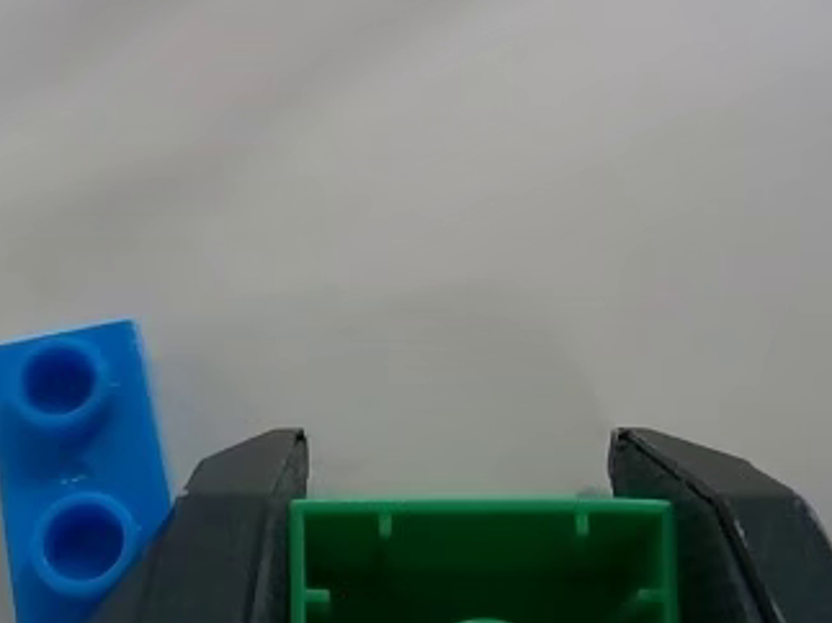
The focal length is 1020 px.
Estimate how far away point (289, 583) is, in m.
0.08
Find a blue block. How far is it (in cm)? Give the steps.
Pixel: (70, 410)
Edge pixels: (0, 505), (166, 482)
Apparent size = √((166 − 0)² + (505 − 482)²) = 168 px
True size ≈ 1.6 cm
Depth = focal length × true size / apparent size = 1020 × 1.6 / 168 = 9.7 cm
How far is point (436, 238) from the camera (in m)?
0.12
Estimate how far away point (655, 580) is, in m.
0.08
